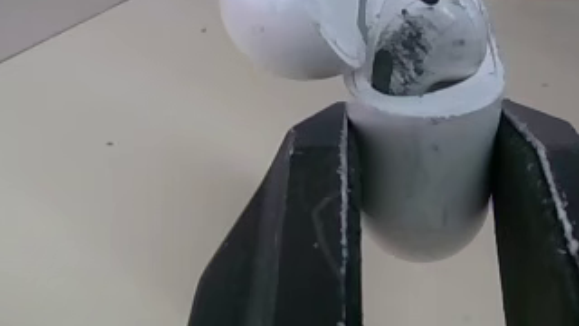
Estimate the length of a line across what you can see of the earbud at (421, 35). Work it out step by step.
Real span ~ 1.4 cm
Edges: (371, 35), (489, 35)
Apparent span = 489 - 371 = 118 px
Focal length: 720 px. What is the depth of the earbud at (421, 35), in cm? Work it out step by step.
Distance from the camera = focal length * real span / apparent span = 720 * 1.4 / 118 = 8.5 cm
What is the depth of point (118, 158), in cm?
21.1
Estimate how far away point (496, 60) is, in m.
0.089
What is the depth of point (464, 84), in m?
0.085
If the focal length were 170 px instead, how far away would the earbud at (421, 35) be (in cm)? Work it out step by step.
Distance from the camera = focal length * real span / apparent span = 170 * 1.4 / 118 = 2.0 cm
